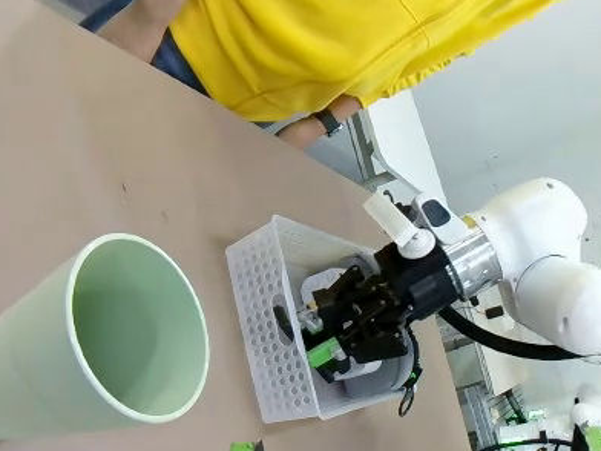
Is it point (394,137) or point (330,304) that's farther from the camera?
Answer: Point (394,137).
Is it point (325,3) or point (483,411) that's farther from the camera?
Answer: Point (483,411).
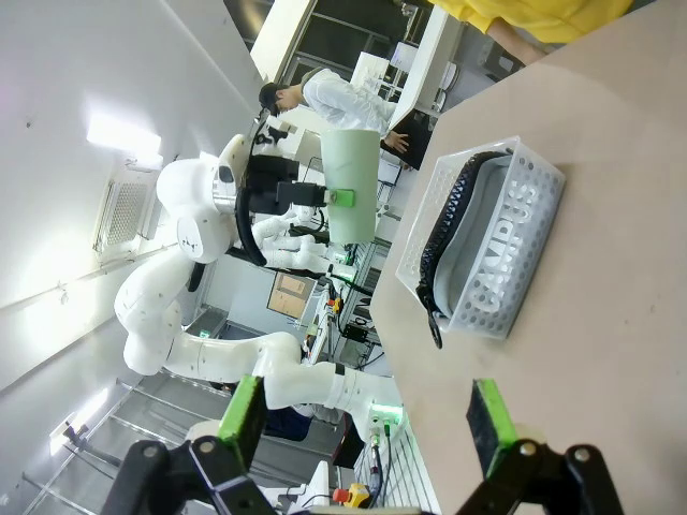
Is it point (426,414) or point (587,57) that's farther from the camera?
Answer: Point (426,414).
Is it point (312,377) or point (483,200) that's farther from the camera?
Answer: Point (312,377).
